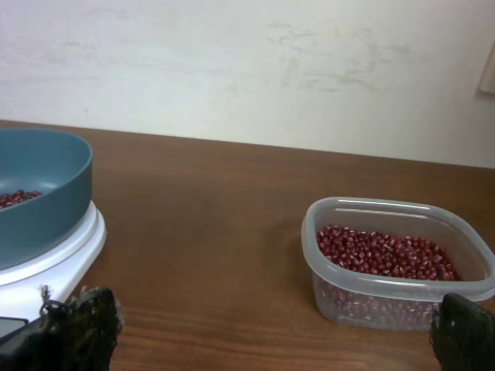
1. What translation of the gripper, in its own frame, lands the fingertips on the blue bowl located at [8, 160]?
27.9 cm to the left, then 4.7 cm down, then 24.5 cm forward
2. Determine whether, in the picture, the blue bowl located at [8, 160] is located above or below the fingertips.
above
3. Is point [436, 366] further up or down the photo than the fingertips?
down
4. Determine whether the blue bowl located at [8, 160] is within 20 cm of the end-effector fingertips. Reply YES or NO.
NO
